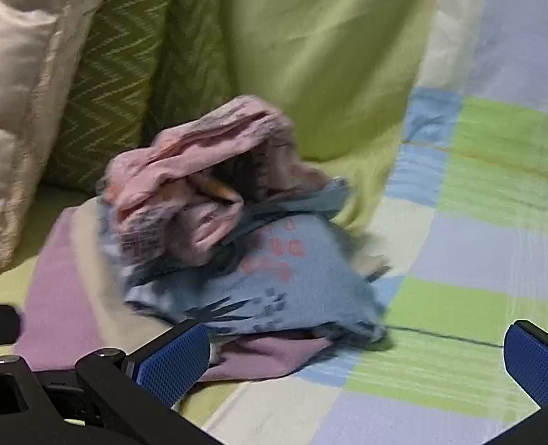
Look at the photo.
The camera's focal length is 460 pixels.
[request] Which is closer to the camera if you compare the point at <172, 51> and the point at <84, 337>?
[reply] point at <84, 337>
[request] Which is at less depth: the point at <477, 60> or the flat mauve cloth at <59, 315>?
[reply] flat mauve cloth at <59, 315>
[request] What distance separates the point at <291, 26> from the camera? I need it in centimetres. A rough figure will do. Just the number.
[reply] 64
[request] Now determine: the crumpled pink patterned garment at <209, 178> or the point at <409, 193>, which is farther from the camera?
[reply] point at <409, 193>
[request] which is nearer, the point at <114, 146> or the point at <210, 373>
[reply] point at <210, 373>
